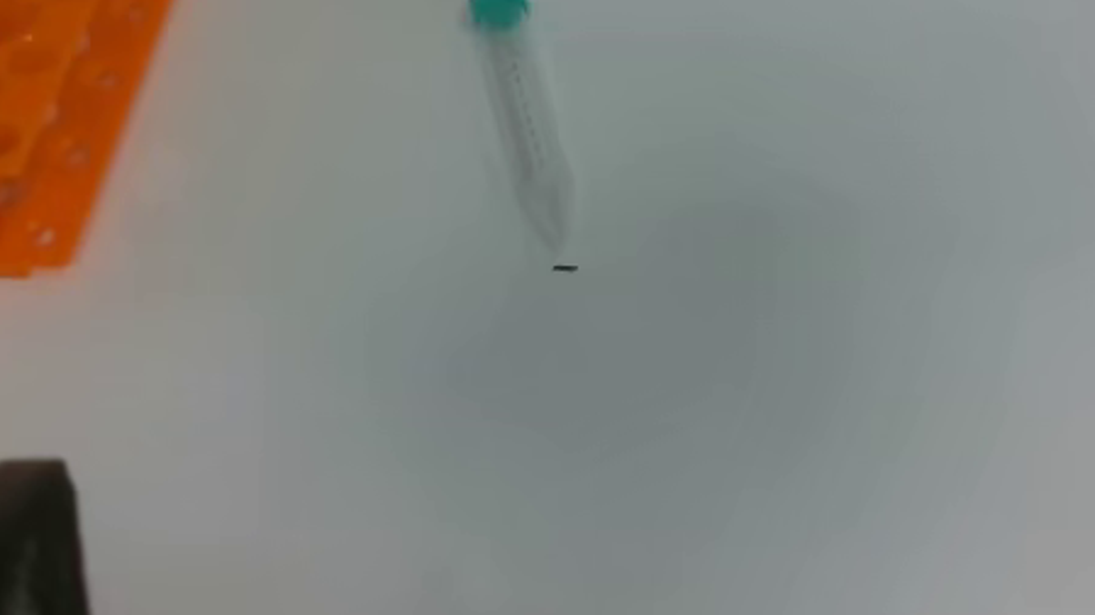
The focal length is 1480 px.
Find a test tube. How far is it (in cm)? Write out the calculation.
Location: (501, 8)
Opposite edges: (495, 119), (552, 105)
Apparent span = √((552 - 495)² + (119 - 105)²) = 59 px
Physical span ≈ 2.1 cm
Depth = focal length · physical span / apparent span = 1480 · 2.1 / 59 = 52.7 cm
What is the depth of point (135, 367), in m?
0.455
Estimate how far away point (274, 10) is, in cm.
55.5
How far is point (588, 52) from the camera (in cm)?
53.6
